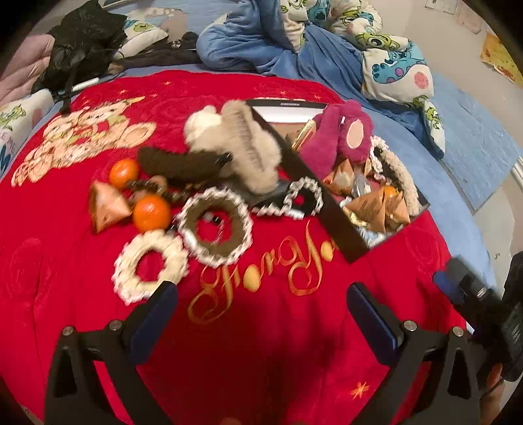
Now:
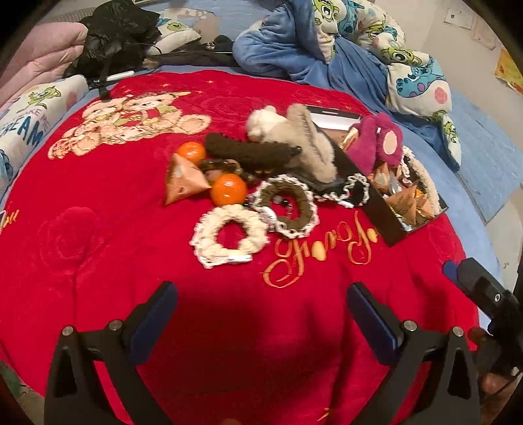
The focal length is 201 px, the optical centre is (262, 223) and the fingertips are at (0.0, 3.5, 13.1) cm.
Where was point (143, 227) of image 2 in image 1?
[78, 259]
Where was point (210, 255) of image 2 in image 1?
[128, 291]
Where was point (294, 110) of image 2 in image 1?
[228, 109]
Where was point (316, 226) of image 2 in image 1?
[248, 247]
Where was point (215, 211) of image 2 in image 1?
[135, 240]
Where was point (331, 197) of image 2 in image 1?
[270, 210]
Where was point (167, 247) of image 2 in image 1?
[96, 280]
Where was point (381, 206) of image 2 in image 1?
[337, 215]
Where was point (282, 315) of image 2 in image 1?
[206, 355]
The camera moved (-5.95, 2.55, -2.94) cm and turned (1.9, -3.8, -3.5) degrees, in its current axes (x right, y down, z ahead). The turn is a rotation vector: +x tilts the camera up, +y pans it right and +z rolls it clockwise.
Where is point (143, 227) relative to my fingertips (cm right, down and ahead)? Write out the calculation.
Match in image 1: (78, 259)
Lens distortion: too large to triangulate
Depth ≈ 17.8 cm
Right of the camera ≈ -12.0 cm
Down from the camera ≈ 0.4 cm
Offset = (right, down, depth) − fingertips = (-12.0, 0.4, 17.8) − (0.0, 3.5, 13.1) = (-12.0, -3.1, 4.7) cm
Would the fingertips close on that exact spot? no
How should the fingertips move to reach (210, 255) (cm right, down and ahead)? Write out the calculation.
Match in image 1: (128, 291)
Lens distortion: too large to triangulate
Depth ≈ 16.3 cm
Right of the camera ≈ -4.4 cm
Down from the camera ≈ 2.7 cm
Offset = (right, down, depth) − fingertips = (-4.4, 2.7, 16.3) − (0.0, 3.5, 13.1) = (-4.4, -0.8, 3.2) cm
Would the fingertips close on that exact spot? no
